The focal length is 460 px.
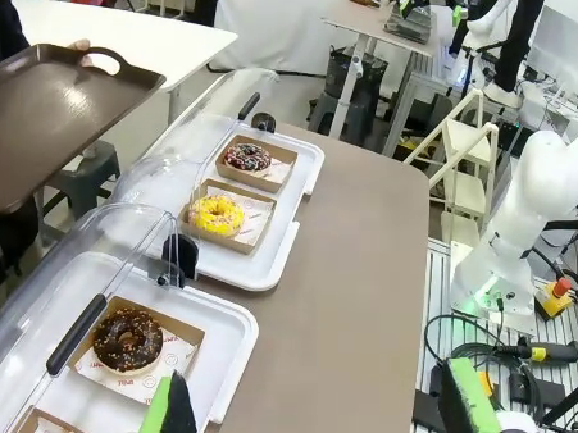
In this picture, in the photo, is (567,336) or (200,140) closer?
(200,140)

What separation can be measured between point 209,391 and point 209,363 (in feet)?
0.140

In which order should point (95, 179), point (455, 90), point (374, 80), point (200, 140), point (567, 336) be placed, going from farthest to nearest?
1. point (374, 80)
2. point (455, 90)
3. point (95, 179)
4. point (567, 336)
5. point (200, 140)

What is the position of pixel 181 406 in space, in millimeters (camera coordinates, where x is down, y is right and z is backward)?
(56, -32, -128)

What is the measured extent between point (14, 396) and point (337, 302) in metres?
0.498

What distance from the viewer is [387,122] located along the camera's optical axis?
2928 mm

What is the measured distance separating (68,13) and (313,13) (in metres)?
1.706

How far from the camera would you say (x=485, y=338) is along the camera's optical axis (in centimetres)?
92.2

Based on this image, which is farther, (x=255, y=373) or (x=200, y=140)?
(x=200, y=140)

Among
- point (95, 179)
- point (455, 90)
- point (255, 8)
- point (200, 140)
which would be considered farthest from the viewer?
point (255, 8)

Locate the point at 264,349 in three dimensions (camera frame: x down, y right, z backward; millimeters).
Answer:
(187, -34, -637)

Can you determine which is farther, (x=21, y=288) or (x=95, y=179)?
(x=95, y=179)

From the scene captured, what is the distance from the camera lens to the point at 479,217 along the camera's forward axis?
1.997 meters

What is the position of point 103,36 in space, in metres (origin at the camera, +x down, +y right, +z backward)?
(-0.607, -0.614, -1.390)

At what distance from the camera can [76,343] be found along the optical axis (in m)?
0.373

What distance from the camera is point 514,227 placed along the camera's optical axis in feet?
2.897

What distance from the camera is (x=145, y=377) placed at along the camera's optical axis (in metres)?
0.546

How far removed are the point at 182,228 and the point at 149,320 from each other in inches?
7.98

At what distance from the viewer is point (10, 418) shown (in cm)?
46.0

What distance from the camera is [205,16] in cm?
344.7

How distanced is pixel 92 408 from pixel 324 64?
289.7cm

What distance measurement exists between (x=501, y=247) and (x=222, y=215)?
1.912 ft

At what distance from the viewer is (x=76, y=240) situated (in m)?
0.647
